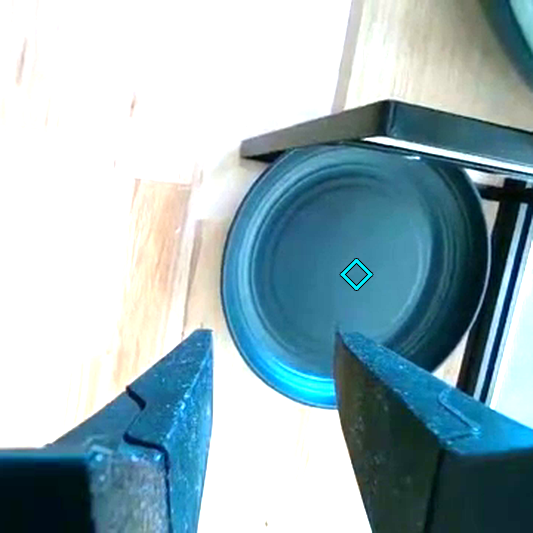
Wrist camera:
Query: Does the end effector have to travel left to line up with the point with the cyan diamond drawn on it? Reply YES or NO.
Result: NO.
